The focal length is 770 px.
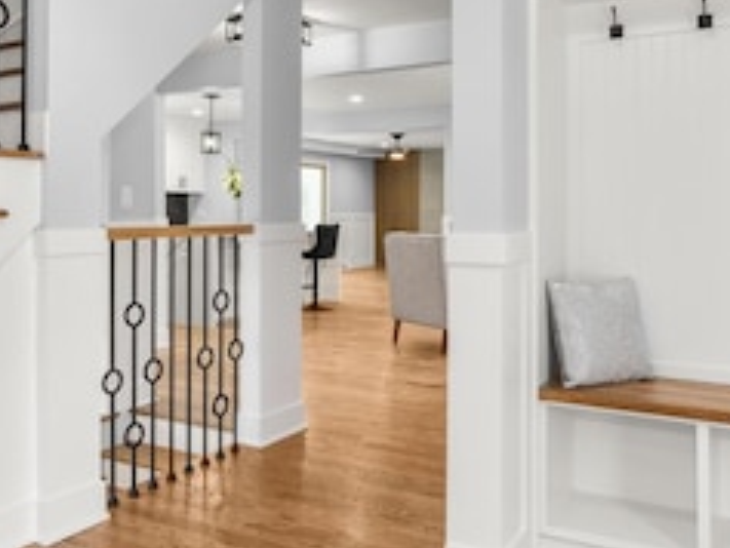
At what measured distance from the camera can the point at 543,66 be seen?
8.28ft

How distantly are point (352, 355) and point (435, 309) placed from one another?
2.47ft

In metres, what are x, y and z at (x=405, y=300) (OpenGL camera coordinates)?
(0.31, -0.19, -6.32)

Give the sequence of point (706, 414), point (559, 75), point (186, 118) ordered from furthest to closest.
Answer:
point (186, 118), point (559, 75), point (706, 414)

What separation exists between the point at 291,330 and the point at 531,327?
166 cm

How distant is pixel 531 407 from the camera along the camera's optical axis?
253cm

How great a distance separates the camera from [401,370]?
549cm

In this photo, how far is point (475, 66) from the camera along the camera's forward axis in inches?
89.1

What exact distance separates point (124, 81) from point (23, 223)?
692 millimetres

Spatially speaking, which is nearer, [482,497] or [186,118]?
[482,497]

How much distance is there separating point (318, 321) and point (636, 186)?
530 centimetres

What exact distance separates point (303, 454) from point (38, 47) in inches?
82.1

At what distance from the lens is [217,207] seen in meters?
9.95

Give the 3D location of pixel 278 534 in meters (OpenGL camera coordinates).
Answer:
(-0.31, -0.88, -2.72)

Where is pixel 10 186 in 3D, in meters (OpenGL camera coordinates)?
(-1.17, 0.30, -2.49)

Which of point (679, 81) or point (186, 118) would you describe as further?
point (186, 118)

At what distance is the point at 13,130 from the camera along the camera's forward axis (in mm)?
2715

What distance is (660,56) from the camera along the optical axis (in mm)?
2615

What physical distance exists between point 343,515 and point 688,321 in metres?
1.39

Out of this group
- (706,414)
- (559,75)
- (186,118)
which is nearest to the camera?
(706,414)

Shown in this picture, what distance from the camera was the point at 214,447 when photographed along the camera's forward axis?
3.66 m

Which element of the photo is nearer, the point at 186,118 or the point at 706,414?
the point at 706,414

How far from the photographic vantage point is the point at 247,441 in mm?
3719
